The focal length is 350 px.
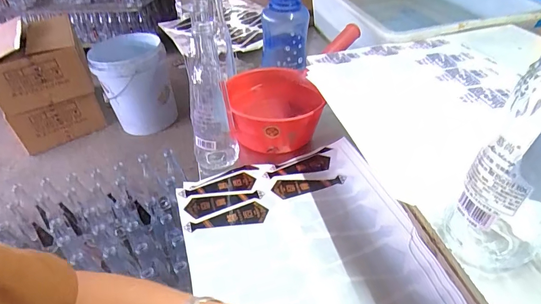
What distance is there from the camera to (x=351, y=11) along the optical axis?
40.04 inches

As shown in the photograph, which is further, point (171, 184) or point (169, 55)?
point (169, 55)

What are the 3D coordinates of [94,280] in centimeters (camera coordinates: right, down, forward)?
(-13.8, 10.1, 27.5)

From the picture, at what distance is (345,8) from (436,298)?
0.856m

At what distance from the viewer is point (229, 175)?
1.747 ft

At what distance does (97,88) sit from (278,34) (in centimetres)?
130.2

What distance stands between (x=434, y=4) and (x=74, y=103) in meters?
1.553

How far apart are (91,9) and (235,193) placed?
224.4cm

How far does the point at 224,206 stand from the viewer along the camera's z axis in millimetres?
479

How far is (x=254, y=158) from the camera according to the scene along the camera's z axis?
0.572 m

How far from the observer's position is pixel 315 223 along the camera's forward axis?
462 mm

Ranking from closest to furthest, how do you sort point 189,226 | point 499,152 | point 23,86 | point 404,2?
point 499,152 < point 189,226 < point 404,2 < point 23,86

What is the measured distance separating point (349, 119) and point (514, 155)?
354mm

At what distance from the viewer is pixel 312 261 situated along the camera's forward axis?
412 millimetres

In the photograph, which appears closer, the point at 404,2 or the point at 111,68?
the point at 404,2

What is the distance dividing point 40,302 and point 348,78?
0.487 metres

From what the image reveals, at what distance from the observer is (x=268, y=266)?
16.05 inches

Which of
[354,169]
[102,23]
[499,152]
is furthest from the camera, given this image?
[102,23]

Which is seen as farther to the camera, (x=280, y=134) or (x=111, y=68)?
(x=111, y=68)

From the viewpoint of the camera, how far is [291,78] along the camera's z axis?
653 mm

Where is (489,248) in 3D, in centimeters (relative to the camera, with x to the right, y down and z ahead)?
(17.6, 7.7, 28.3)

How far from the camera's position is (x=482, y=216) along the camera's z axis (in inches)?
10.12

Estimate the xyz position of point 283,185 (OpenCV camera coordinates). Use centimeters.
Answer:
(1.9, 4.9, 51.4)
